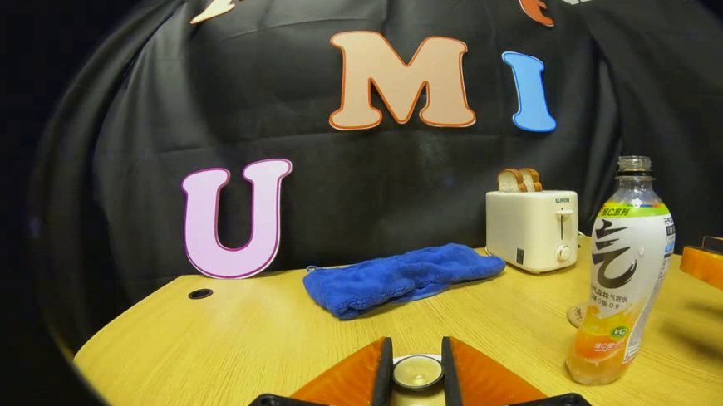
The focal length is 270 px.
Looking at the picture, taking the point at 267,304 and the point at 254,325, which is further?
the point at 267,304

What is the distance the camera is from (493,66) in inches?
28.57

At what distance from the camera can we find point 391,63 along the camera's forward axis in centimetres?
66.5

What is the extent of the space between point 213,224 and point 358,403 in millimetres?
668

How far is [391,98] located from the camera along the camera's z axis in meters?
0.674

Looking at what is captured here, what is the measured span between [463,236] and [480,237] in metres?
0.061

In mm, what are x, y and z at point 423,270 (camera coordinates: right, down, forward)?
(105, 134, 440)

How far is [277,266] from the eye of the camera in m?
0.680

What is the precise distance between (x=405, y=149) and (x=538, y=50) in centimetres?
81.1

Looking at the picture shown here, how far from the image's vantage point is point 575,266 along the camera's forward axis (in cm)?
42.6

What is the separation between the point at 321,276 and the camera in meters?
0.475

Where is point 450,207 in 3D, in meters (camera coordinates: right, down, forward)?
(0.251, 0.012, 0.729)

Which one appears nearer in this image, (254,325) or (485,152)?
(254,325)

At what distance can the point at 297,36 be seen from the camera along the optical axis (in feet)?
2.131

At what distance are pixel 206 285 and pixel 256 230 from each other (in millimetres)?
203

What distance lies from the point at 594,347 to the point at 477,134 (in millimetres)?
750

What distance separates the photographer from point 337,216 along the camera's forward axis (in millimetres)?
706

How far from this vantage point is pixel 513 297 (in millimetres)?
345

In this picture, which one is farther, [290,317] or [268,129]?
[268,129]

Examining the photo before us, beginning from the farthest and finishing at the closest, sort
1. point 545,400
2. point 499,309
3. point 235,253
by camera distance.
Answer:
point 235,253 > point 499,309 > point 545,400

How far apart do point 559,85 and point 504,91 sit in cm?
34.2

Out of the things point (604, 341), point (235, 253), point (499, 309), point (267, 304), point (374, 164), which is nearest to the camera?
point (604, 341)

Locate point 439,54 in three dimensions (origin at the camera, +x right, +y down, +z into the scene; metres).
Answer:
(0.208, -0.533, 0.686)
